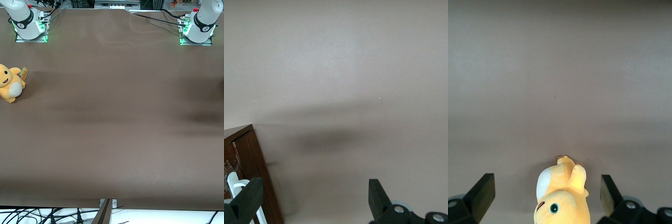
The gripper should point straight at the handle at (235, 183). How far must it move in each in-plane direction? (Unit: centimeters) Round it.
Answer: left 17, then down 11
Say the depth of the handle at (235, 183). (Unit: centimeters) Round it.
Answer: 35
